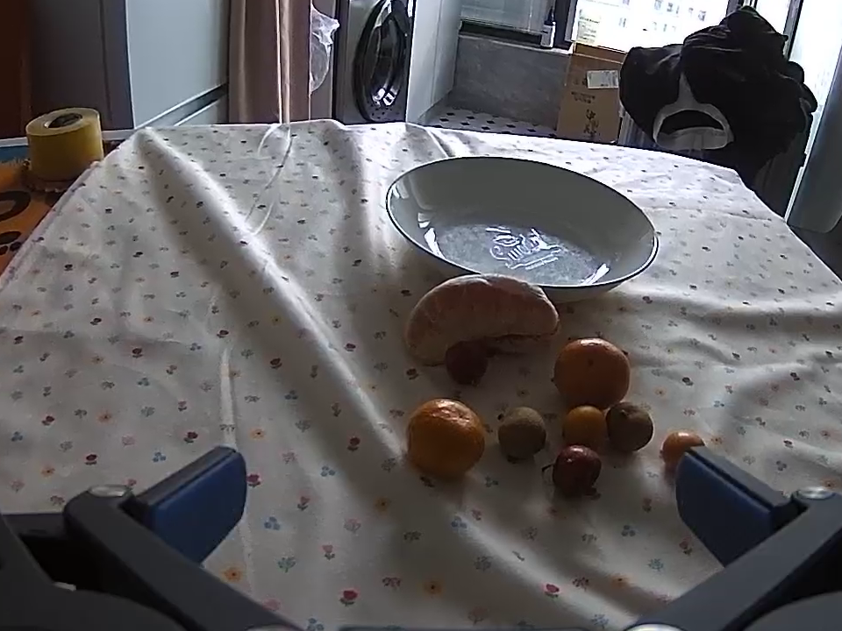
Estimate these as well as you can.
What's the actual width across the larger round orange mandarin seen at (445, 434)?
~3.8 centimeters.
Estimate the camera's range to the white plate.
~54.4 centimeters.
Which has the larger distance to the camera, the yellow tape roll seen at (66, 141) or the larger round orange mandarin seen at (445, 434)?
The yellow tape roll.
